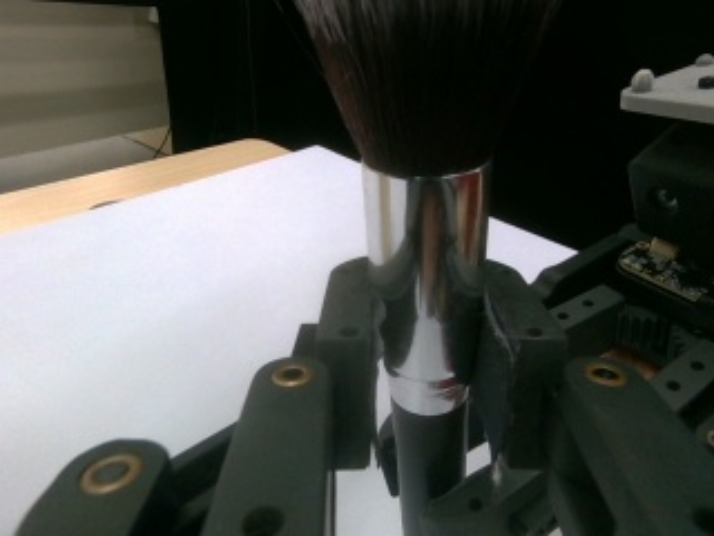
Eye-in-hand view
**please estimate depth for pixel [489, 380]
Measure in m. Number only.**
0.082

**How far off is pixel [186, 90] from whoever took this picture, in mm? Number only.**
1282

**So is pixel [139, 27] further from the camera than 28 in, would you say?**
yes

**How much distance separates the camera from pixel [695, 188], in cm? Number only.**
12.4

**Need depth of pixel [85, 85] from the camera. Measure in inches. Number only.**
57.7

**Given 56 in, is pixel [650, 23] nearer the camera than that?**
yes

